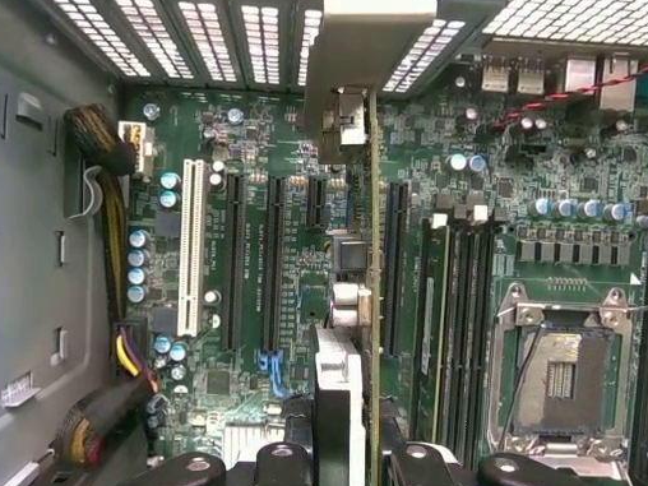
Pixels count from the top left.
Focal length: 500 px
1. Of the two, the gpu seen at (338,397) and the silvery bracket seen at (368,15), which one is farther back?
The gpu.
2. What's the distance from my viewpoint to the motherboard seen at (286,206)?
0.257 meters.
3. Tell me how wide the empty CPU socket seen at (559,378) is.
0.077 meters.
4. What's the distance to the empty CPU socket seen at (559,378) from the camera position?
0.268 meters.
